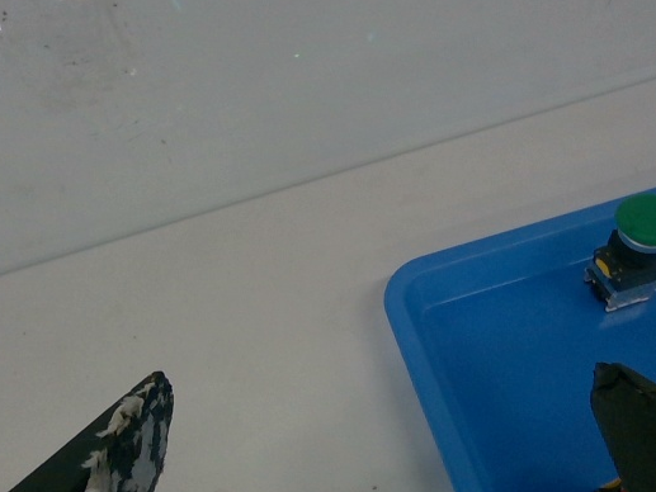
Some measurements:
- depth check: the spot at pixel <79, 8> beyond the spot at pixel <632, 482>?
- Yep.
- how far away is the spot at pixel <296, 279> from the camera in this shot
Roughly is fine.
- 40 centimeters.
- Report the depth difference of the spot at pixel <448, 159> with respect to the spot at pixel <411, 426>. Roughly is fine.
- 16 centimeters.
- Say the depth of the spot at pixel <424, 116>. Roughly is fine.
- 48 centimeters.
